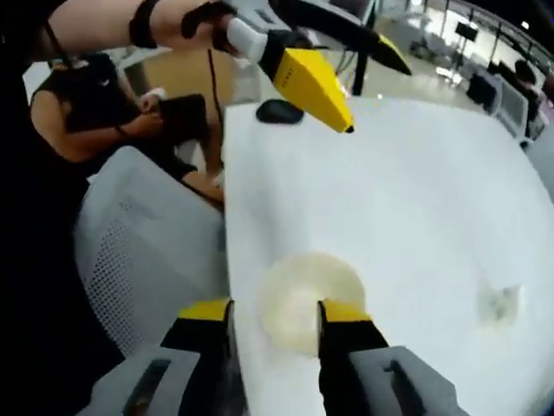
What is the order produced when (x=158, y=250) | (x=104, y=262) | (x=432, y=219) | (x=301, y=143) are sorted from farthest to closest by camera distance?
(x=301, y=143)
(x=432, y=219)
(x=158, y=250)
(x=104, y=262)

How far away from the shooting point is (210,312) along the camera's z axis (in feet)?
0.29

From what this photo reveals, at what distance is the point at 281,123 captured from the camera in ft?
1.31

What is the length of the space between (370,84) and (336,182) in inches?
109.88

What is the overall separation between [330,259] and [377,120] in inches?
13.55

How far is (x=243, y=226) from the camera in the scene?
27.9 cm

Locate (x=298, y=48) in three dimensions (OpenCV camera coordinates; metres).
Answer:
(0.011, -0.079, 0.084)

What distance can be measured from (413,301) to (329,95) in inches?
10.21

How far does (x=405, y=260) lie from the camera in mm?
242

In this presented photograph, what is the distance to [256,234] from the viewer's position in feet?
0.89

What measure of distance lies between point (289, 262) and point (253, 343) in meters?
0.10

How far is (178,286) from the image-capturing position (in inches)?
7.96

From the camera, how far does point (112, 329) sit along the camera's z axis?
0.387 feet

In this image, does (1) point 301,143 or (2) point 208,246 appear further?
(1) point 301,143

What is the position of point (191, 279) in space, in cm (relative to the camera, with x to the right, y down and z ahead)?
(-9.8, 8.2, 22.0)

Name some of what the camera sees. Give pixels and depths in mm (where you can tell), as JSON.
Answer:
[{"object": "grey mesh chair", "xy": [146, 255]}, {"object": "seated person", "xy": [110, 115]}, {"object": "paper cup", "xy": [294, 298], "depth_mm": 226}]

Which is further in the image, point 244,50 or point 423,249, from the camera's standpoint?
point 423,249

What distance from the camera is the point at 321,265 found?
246 mm
